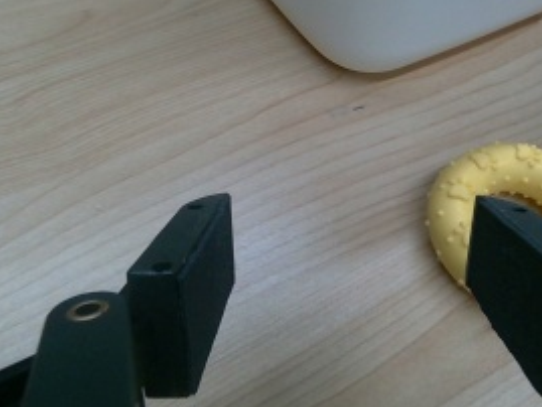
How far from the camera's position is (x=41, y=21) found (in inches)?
8.87

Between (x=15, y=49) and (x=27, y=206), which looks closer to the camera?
(x=27, y=206)

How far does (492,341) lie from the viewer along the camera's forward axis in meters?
0.145

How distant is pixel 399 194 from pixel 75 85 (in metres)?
0.151

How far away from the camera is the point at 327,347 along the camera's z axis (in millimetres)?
145

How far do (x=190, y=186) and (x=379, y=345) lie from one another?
0.306ft

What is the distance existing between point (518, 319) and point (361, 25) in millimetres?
136

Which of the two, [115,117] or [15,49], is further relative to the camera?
[15,49]

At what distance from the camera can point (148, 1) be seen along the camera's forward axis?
0.769 ft

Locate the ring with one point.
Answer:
[514, 188]

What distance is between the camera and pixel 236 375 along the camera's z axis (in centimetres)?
14.1

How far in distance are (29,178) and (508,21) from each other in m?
0.233

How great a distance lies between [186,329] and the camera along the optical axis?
0.243 feet

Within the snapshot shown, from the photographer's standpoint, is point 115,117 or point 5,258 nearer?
point 5,258

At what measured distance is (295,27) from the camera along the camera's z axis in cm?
22.6

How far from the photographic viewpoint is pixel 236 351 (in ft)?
0.474

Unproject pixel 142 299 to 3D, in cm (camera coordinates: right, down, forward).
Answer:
(-2.1, 1.6, 7.3)

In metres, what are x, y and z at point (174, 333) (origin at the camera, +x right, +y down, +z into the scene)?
(-0.016, 0.021, 0.074)
